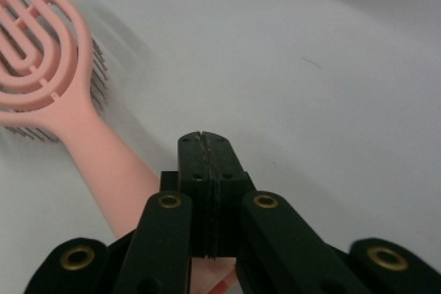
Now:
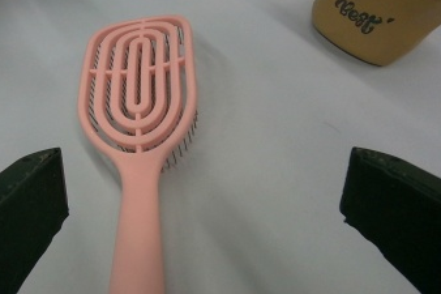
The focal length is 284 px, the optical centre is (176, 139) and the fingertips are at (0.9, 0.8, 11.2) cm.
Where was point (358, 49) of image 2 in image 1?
out of view
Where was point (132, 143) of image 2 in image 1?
[43, 95]
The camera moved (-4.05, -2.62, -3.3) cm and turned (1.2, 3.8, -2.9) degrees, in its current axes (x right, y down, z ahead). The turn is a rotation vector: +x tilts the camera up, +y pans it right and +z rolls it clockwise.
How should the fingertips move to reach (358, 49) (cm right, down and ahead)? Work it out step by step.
Match in image 1: out of view, so can't triangulate
Depth by eye ≈ 20.5 cm
Right of the camera ≈ 13.3 cm
Down from the camera ≈ -6.6 cm
From the fingertips = (right, down, depth) - fingertips = (13.3, -6.6, 20.5) - (0.9, 0.8, 11.2) = (12.4, -7.4, 9.3) cm
Between the fingers? no
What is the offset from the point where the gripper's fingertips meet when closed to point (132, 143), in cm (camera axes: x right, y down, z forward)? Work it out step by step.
Match in image 1: (43, 95)
Lens distortion: small
Corrected for the turn = (43, 95) rotated by (-1.2, -3.8, 2.9) degrees = (22, 92)
Shift in x = 22 - 132 = -110 px
Pixels from centre = 22 - 176 = -154 px
Depth = (focal length · move right - pixels from centre · move ahead) / shift = (284 · (-4.05) - (-154) · (-3.3)) / (-110) = (-1150.2 - 508.2) / (-110) = -1658.4 / (-110) = 15.1 cm
Right of the camera = (x - centre x) · depth / focal length = (132 - 176) · 15.1 / 284 = -2.3 cm
Down from the camera = (y - centre y) · depth / focal length = (143 - 139) · 15.1 / 284 = 0.2 cm
From the fingertips = (right, down, depth) - fingertips = (-2.3, 0.2, 15.1) - (0.9, 0.8, 11.2) = (-3.2, -0.6, 3.9) cm
Between the fingers? no
